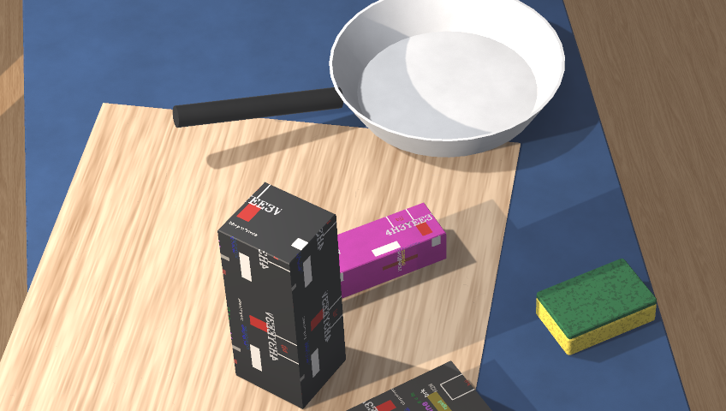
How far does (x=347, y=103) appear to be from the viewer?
2.04 m

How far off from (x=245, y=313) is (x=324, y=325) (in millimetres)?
71

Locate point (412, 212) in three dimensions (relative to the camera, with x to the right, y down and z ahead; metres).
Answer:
(0.047, 0.007, 1.938)

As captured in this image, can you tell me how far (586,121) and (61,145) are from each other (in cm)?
53.5

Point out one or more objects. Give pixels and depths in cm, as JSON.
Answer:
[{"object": "sponge", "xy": [596, 306], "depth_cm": 185.7}, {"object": "box", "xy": [283, 294], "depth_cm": 171.9}]

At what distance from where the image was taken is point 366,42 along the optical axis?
7.017 feet

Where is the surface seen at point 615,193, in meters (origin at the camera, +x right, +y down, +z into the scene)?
(0.248, -0.011, 1.997)

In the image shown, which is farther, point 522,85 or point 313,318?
point 522,85

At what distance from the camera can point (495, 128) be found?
6.764 feet

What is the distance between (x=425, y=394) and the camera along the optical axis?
5.912 feet

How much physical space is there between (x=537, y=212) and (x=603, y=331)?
0.18 meters

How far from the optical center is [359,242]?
1913mm

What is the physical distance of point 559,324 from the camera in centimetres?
184.4

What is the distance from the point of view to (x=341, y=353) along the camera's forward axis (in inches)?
72.59

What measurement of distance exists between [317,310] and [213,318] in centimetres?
16.9

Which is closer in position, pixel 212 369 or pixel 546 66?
pixel 212 369

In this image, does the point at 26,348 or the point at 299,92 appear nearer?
the point at 26,348

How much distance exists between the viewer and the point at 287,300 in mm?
1722
